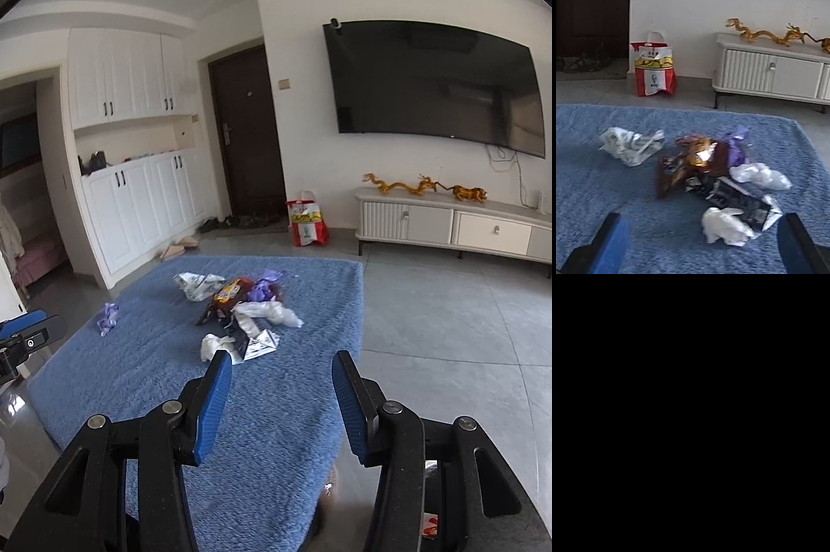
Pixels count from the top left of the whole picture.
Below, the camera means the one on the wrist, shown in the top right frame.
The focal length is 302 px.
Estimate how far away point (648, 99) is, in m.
1.846
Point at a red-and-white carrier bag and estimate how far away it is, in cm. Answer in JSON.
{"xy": [653, 71], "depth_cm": 177.0}
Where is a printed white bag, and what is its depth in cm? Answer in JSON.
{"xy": [631, 144], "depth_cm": 46.0}
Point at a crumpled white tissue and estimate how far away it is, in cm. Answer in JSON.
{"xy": [724, 225], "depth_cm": 33.2}
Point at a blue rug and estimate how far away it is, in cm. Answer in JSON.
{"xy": [560, 250], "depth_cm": 30.6}
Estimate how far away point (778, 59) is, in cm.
162.2
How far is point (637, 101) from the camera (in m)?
1.815
